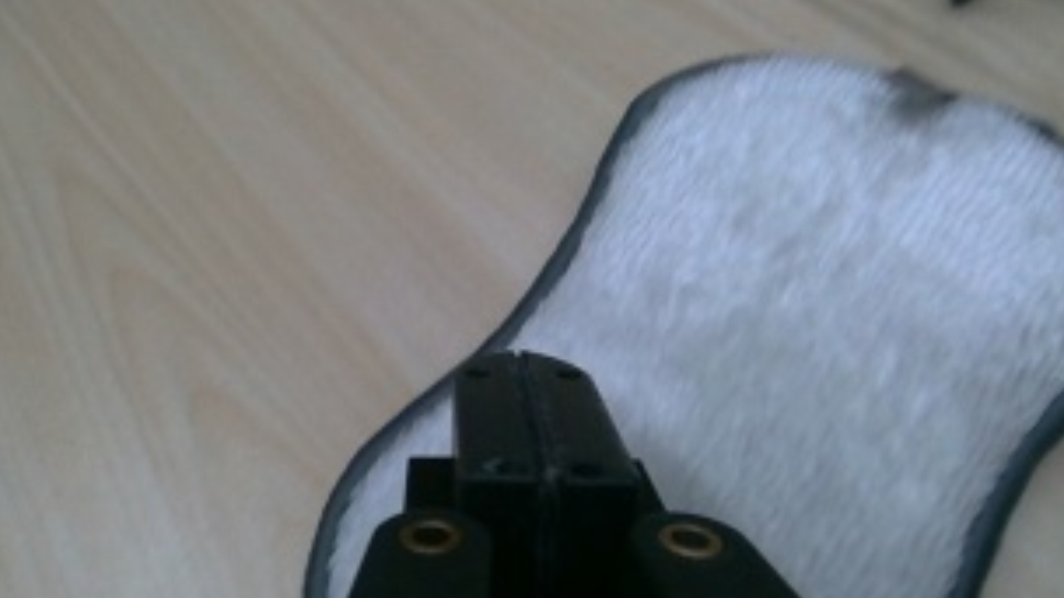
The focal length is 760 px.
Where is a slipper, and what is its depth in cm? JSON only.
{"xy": [841, 292], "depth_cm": 15.1}
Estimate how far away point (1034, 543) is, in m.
0.12
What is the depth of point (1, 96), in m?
0.23
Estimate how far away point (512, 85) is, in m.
0.19
